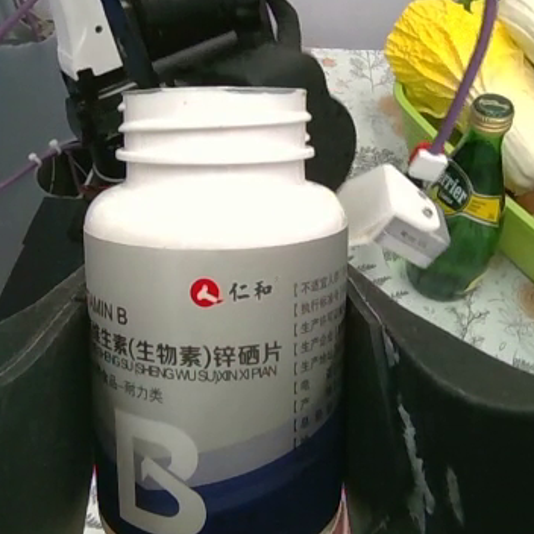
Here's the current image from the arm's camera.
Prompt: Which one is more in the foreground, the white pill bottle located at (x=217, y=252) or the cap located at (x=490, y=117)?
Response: the white pill bottle

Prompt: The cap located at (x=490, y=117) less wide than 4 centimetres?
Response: yes

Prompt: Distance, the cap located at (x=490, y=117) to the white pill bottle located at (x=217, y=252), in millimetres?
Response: 342 millimetres

